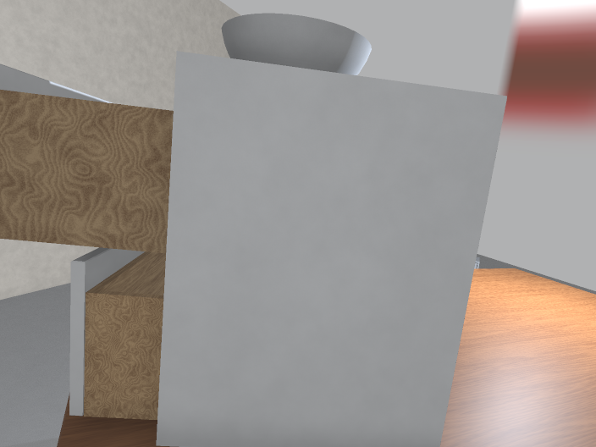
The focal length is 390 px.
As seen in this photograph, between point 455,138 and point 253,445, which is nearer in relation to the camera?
point 455,138

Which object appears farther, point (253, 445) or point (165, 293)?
point (253, 445)

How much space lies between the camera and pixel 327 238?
33.5 cm

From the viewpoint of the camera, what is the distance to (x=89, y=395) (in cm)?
36.8

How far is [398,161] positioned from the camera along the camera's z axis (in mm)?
327

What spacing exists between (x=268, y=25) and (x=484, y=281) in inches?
38.79

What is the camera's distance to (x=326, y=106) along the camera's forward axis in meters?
0.317

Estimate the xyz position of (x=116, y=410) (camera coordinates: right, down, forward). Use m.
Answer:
(-0.174, 0.179, 0.372)

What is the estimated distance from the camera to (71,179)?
0.335m

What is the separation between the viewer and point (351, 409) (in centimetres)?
36.3

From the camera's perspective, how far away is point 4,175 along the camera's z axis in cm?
33.2

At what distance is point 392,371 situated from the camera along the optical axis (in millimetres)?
359

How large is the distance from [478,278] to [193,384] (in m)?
0.991

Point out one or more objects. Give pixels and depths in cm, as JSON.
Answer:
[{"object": "bowl", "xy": [295, 42], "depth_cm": 35.6}]

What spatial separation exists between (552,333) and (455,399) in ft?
1.305

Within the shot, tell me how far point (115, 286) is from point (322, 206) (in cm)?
23.2

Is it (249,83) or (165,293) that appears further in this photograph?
(165,293)

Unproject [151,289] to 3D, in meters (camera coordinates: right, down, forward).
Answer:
(-0.198, 0.090, 0.527)
